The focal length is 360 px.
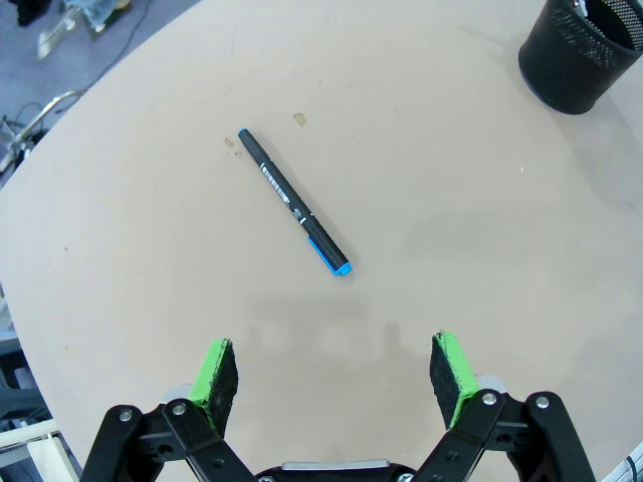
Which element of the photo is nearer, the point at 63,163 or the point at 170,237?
the point at 170,237

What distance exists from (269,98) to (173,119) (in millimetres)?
85

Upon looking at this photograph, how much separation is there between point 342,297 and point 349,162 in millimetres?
94

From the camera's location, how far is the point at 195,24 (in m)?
0.288

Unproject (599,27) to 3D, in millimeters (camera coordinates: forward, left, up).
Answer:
(177, -208, 164)

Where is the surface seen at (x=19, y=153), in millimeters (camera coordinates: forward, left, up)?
(1070, 1215, 376)

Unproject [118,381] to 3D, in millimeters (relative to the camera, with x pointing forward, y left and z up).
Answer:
(249, 164, -109)

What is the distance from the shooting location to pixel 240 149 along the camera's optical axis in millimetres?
263

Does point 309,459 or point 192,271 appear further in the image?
point 192,271

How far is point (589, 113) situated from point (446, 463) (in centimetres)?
29.6

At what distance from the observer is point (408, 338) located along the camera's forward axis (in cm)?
22.7

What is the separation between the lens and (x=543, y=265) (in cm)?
22.0

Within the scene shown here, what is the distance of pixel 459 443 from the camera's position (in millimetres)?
76

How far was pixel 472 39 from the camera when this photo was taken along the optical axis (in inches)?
9.90

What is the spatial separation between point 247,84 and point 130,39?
1.458m

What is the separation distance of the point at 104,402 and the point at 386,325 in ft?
0.778

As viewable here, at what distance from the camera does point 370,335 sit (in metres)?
0.230

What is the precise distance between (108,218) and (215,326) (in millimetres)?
135

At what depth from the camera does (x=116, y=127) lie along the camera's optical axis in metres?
0.283

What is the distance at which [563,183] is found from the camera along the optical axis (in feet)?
0.739

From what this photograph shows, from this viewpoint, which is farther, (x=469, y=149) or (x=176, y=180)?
(x=176, y=180)
